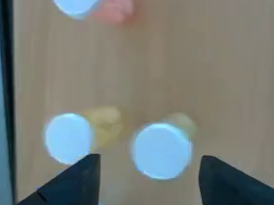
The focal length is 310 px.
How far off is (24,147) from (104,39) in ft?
0.373

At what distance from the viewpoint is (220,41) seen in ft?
0.645

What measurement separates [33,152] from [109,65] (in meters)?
0.099

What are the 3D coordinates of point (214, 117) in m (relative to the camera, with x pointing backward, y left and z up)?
(-0.204, -0.050, -0.010)

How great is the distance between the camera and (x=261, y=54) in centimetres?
19.1

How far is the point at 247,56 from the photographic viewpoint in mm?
194

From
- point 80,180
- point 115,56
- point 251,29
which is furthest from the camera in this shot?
point 115,56

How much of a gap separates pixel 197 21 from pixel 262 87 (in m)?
0.057

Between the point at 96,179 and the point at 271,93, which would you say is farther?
the point at 271,93

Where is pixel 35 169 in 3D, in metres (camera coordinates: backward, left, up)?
(-0.253, 0.084, -0.056)

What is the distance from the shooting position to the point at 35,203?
2.63 inches

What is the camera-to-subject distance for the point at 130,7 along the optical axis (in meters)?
0.208

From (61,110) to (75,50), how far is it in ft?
0.155

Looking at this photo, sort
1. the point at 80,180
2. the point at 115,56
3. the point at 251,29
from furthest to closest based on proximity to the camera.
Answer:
the point at 115,56
the point at 251,29
the point at 80,180

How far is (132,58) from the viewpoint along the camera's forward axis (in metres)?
0.218

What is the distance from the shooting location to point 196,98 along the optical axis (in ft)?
0.678

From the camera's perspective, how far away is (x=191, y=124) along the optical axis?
0.671 ft

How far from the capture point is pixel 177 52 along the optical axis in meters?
0.206

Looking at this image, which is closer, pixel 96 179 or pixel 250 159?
pixel 96 179

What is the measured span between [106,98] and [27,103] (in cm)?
7.1

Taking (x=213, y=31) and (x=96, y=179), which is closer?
(x=96, y=179)

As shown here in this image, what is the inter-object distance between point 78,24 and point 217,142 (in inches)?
5.03

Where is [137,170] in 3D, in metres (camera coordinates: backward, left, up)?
(-0.224, 0.000, -0.049)
